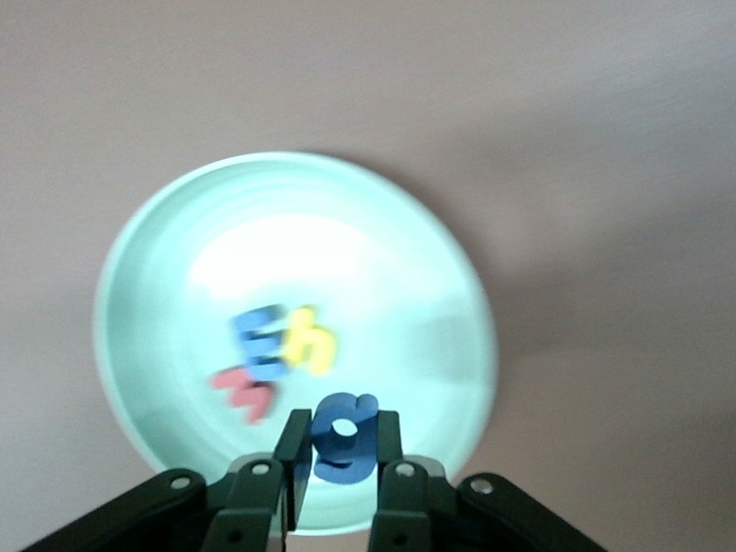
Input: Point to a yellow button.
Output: Yellow button not found.
Input: What's the distance to the green plate at 161,242 from the camera position in millimeters? Digits only.
Output: 230
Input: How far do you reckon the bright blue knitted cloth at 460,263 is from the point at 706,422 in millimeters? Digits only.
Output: No bright blue knitted cloth visible.
Input: What's the distance from my viewpoint to the point at 347,104 in millimeters? Digits only.
Output: 218
